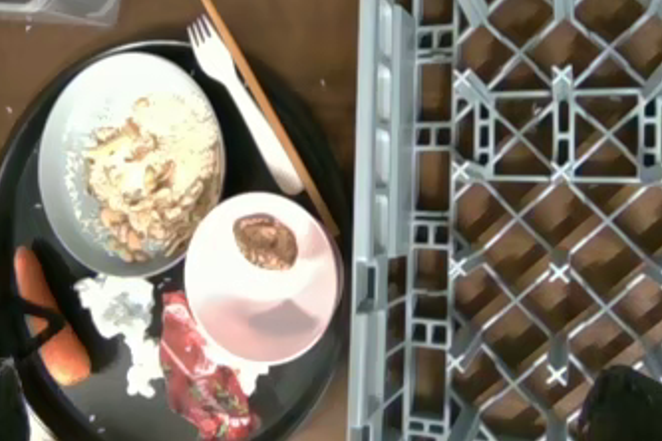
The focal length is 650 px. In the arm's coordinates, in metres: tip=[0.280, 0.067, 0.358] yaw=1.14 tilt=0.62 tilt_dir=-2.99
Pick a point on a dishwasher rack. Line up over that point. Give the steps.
Dishwasher rack: at (655, 110)
Where the gripper would land: (509, 254)
Error right in the image ≈ 0.089 m
Error up in the image ≈ 0.091 m
Image right, in the arm's axes = (cos(yaw), sin(yaw)) = (cos(1.14), sin(1.14)) = (0.418, 0.909)
Image up, in the arm's axes = (-sin(yaw), cos(yaw)) = (-0.909, 0.418)
Move = error right * image right + error up * image up = 0.089 * (0.418, 0.909) + 0.091 * (-0.909, 0.418) = (-0.046, 0.119) m
Target = tip + move = (0.280, 0.067) + (-0.046, 0.119) = (0.234, 0.186) m
Distance to move = sqrt((-0.046)^2 + 0.119^2) = 0.128 m
Lined up already (within 0.02 m)? 0.128 >= 0.02, so no
